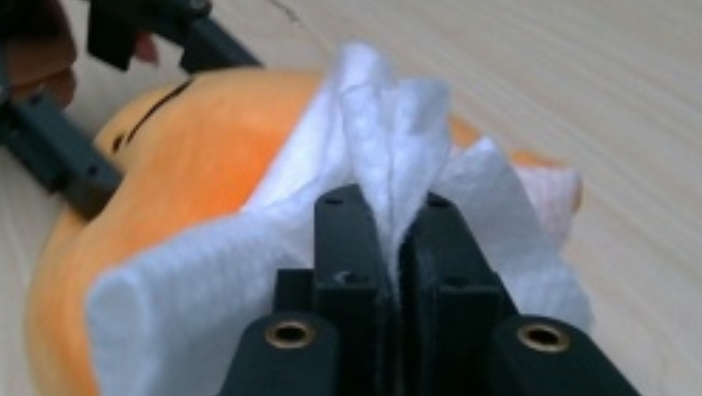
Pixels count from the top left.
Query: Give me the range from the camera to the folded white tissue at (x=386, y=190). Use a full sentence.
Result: From the lens, the folded white tissue at (x=386, y=190) is about 10.1cm away.
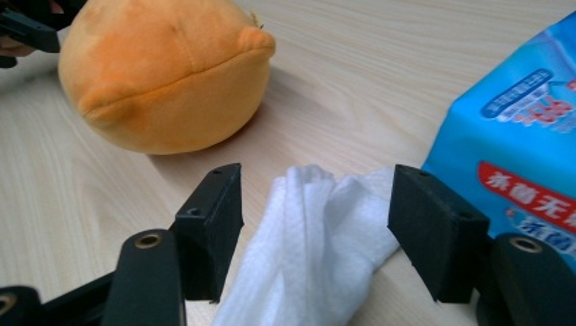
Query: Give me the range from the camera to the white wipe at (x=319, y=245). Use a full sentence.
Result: From the lens, the white wipe at (x=319, y=245) is about 12.4cm away.
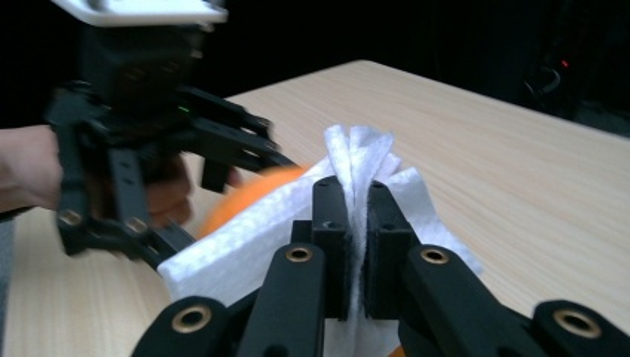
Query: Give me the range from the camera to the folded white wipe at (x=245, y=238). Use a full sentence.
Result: From the lens, the folded white wipe at (x=245, y=238) is about 9.9cm away.
